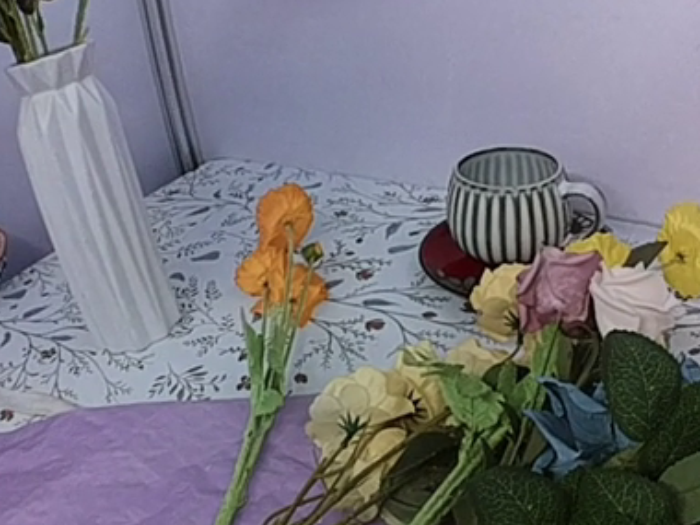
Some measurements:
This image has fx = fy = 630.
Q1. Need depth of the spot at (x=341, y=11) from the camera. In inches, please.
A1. 24.6in

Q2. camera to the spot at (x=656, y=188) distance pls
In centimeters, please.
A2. 50.9cm

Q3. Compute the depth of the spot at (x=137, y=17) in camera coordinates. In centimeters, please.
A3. 77.9cm

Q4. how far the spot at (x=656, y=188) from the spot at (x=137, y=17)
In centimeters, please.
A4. 68.1cm

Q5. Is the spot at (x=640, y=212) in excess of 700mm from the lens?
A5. no

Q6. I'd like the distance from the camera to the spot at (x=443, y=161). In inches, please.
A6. 25.3in

